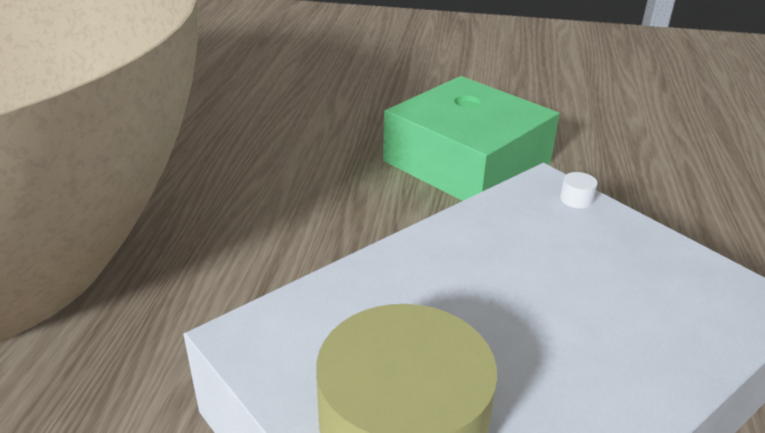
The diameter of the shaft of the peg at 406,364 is 5.2 cm.
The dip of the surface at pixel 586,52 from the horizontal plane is 0°.
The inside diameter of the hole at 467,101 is 1.6 cm.
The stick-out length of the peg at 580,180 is 1.0 cm.
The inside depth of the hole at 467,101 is 0.3 cm.
